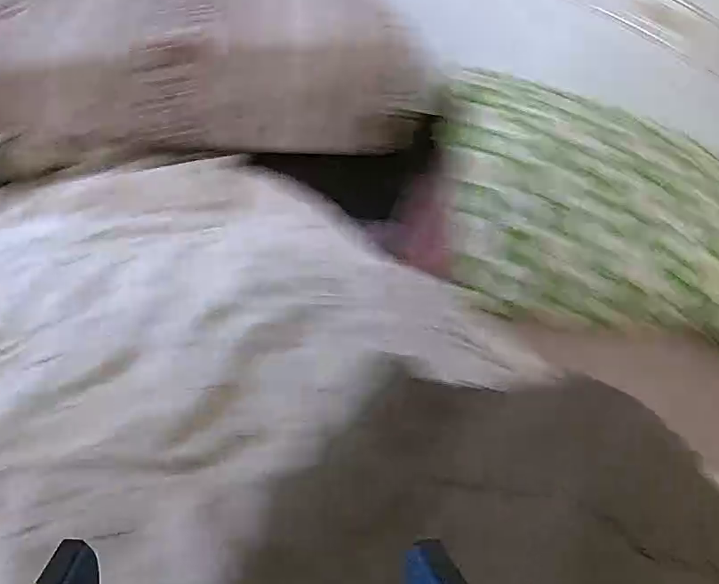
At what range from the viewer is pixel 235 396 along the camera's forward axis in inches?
15.12

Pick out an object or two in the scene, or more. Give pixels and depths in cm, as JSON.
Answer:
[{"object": "green-and-white patterned cloth", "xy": [658, 238], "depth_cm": 53.2}]

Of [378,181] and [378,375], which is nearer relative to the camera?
[378,375]

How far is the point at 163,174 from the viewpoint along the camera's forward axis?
610mm

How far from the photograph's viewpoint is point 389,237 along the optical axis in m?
0.71

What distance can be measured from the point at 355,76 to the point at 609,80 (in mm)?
455

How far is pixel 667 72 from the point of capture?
0.74m

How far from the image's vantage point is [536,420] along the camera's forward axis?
0.843ft

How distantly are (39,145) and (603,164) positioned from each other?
650 mm

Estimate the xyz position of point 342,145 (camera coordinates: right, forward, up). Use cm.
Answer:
(-1.6, 66.4, 18.2)

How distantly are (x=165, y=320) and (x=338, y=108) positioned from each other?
334mm

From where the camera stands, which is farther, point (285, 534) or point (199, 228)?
point (199, 228)

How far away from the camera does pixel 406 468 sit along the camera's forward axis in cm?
23.4

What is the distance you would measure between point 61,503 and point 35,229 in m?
0.36

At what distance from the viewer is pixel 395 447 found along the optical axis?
0.805 feet

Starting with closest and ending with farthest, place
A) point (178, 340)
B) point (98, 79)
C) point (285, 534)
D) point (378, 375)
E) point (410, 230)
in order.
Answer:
point (285, 534) < point (378, 375) < point (178, 340) < point (98, 79) < point (410, 230)

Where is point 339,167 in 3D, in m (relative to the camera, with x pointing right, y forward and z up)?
(-0.021, 0.700, 0.162)

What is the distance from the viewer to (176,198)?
60.7 centimetres
